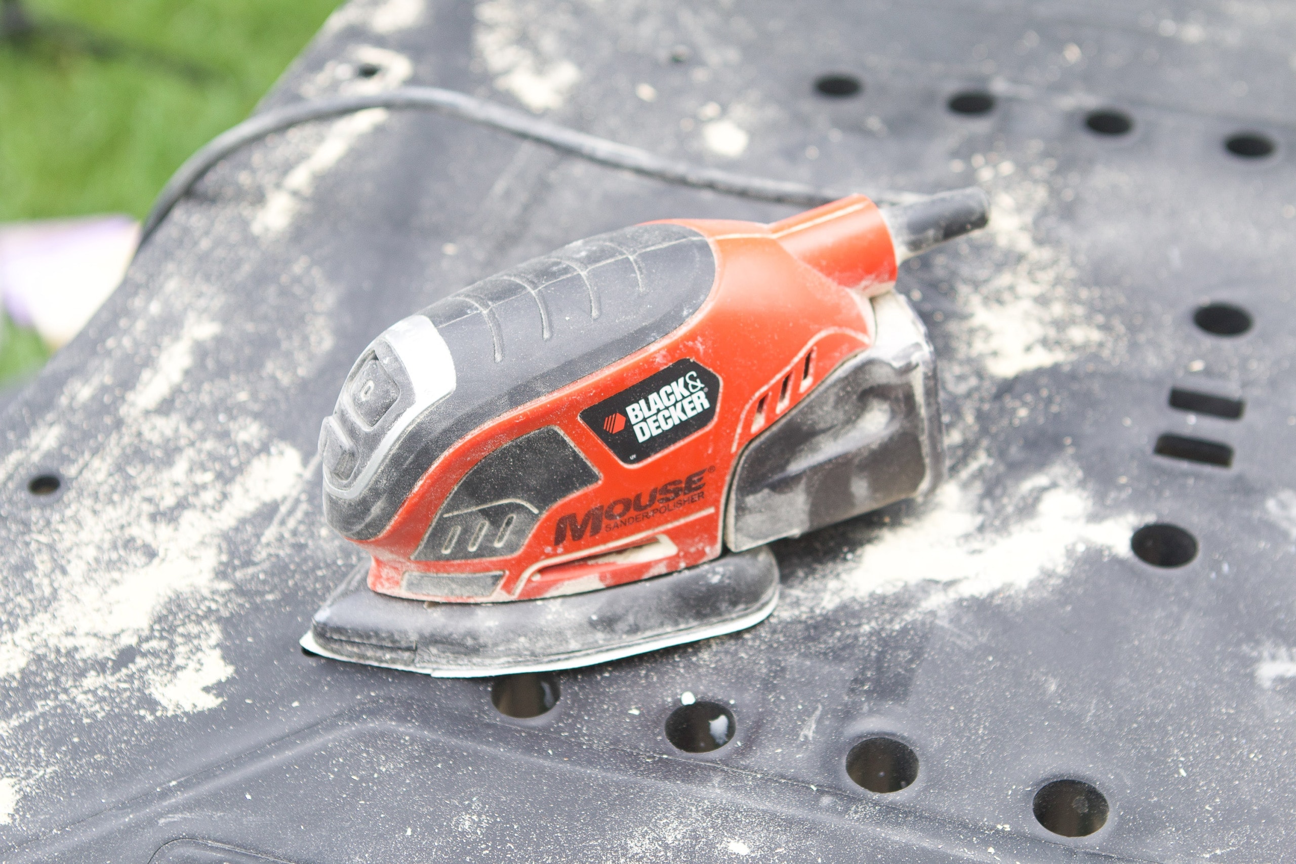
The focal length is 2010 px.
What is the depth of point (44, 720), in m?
0.579
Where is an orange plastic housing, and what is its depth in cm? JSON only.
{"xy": [679, 483], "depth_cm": 57.8}
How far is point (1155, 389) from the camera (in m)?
0.657
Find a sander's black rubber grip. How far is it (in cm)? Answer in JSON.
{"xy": [538, 341], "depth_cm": 55.4}
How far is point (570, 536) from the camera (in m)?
0.576
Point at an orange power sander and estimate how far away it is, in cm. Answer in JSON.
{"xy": [629, 438], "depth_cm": 56.4}
